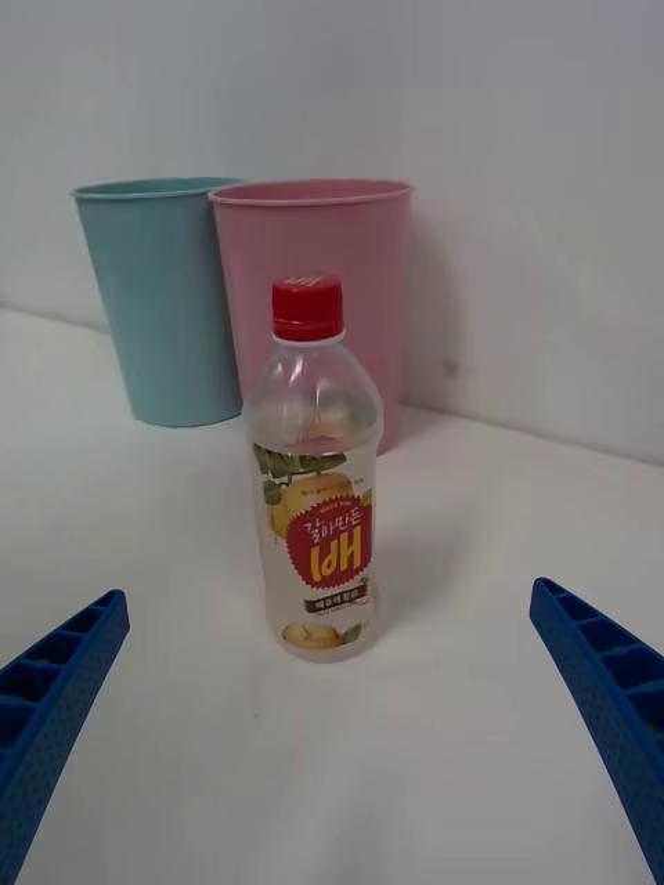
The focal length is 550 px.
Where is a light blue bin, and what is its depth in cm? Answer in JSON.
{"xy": [158, 268], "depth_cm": 47.2}
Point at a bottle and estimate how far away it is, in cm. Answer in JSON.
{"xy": [314, 429], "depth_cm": 24.0}
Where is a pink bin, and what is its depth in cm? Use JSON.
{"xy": [365, 235], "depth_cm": 39.1}
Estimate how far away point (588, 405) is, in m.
0.490
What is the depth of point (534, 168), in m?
0.430
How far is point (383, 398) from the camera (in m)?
0.474
